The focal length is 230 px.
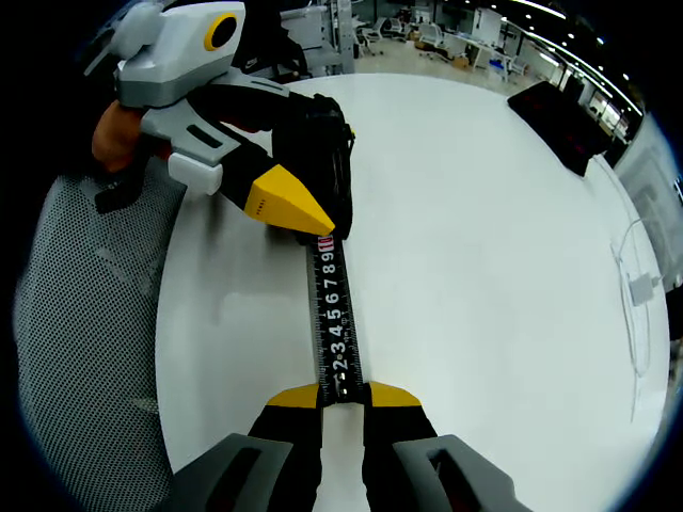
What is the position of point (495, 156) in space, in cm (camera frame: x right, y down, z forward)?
(17.8, -13.3, 19.5)

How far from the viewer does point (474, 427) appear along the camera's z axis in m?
0.103

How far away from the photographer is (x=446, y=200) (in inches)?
6.70

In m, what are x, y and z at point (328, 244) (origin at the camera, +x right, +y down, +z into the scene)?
(-0.010, -0.017, 0.147)

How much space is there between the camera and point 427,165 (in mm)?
191

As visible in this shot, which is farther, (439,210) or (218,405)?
(439,210)

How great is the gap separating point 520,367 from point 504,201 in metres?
0.148

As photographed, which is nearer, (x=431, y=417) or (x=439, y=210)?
(x=431, y=417)

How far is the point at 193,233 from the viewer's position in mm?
178

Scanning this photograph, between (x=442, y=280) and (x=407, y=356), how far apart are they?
0.057m

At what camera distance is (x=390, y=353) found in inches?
5.07

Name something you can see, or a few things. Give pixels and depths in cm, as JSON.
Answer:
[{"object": "blade", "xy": [336, 321], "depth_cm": 11.5}, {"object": "black case", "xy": [326, 149], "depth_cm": 12.7}]

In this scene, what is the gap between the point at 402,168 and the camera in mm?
192

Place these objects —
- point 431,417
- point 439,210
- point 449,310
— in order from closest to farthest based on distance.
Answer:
point 431,417, point 449,310, point 439,210

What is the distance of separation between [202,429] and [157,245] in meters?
0.191

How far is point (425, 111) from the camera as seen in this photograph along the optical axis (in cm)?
24.7

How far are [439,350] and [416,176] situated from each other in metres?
0.148

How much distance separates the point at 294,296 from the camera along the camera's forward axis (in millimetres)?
146
